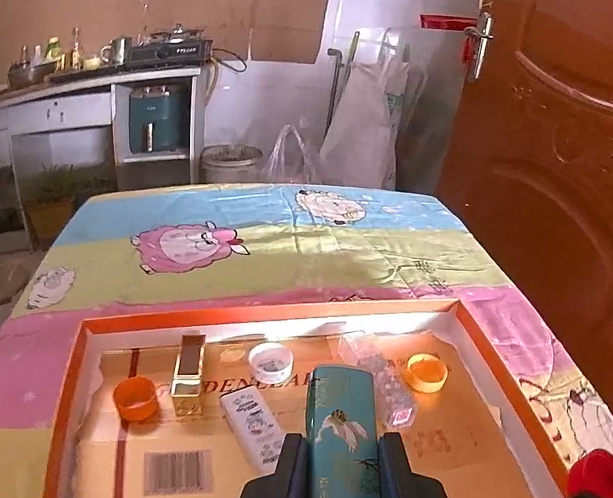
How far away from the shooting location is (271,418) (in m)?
0.21

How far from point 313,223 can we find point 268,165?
0.83 meters

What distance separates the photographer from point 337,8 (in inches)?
69.13

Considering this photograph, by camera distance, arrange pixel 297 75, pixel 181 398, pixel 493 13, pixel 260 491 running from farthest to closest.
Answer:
pixel 297 75
pixel 493 13
pixel 181 398
pixel 260 491

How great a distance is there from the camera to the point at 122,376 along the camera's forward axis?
0.25 meters

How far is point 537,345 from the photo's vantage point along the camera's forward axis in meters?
0.33

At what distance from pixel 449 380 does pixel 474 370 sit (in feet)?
0.08

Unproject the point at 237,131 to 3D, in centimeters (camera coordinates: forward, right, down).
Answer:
(195.8, -34.9, -60.4)

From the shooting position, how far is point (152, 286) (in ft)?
1.16

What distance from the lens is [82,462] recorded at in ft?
0.61

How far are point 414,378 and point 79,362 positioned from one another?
23.6 cm

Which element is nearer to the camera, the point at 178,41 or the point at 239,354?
the point at 239,354

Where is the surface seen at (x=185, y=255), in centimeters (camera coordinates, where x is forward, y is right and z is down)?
(40.2, -12.4, 0.3)

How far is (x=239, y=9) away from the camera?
1.69 metres

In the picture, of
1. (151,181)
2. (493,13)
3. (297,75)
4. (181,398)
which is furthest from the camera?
(297,75)

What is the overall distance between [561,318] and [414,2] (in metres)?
1.85

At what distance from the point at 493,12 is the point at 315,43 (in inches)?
47.94

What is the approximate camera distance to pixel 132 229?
1.472ft

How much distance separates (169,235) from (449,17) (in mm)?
1506

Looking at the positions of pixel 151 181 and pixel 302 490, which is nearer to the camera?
pixel 302 490

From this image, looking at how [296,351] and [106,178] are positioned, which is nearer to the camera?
[296,351]

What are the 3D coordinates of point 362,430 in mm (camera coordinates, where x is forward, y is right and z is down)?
(113, 17, 56)

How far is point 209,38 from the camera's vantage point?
1.73 metres
